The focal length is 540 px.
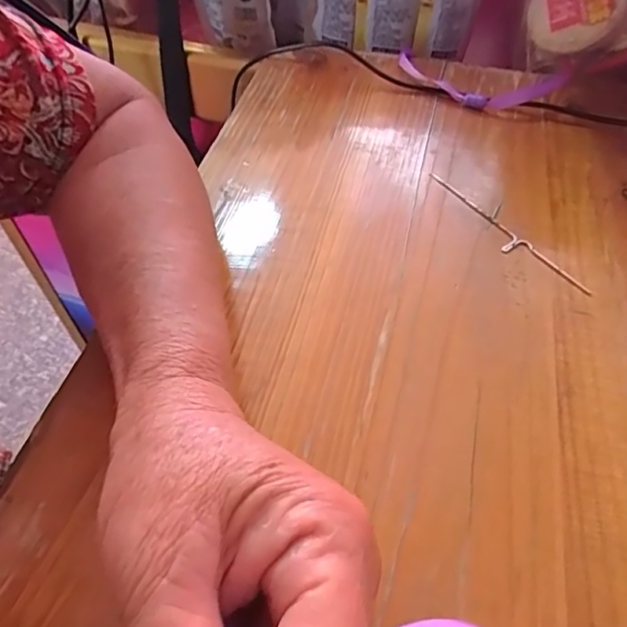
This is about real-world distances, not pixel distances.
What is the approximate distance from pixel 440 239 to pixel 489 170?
0.240ft

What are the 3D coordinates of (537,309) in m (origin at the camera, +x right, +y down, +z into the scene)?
(0.115, -0.002, 0.268)

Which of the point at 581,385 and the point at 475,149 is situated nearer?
the point at 581,385

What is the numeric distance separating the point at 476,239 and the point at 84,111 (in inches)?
8.35

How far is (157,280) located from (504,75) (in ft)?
1.114

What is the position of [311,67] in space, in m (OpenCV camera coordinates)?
(0.000, -0.200, 0.443)

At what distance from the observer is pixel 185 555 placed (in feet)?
0.409

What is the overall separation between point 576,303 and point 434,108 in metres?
0.191

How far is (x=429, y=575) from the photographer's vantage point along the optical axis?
0.625 ft

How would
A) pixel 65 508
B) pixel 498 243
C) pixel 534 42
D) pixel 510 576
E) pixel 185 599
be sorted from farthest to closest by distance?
pixel 534 42, pixel 498 243, pixel 65 508, pixel 510 576, pixel 185 599

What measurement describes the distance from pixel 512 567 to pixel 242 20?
1.657ft

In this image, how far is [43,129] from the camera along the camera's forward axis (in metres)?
0.251

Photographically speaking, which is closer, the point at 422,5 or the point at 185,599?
the point at 185,599

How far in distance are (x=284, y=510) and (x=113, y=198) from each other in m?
0.173

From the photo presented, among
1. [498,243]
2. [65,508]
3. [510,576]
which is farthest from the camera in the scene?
[498,243]

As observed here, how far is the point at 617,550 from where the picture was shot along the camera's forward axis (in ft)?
0.636

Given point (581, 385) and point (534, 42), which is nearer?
point (581, 385)

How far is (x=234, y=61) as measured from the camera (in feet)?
1.646

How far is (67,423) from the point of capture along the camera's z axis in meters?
0.241

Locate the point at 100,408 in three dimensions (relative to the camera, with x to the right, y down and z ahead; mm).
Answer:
(-92, 42, 243)

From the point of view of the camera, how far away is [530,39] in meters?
0.448

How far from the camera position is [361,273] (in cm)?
28.7

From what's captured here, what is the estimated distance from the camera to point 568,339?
25.5 cm
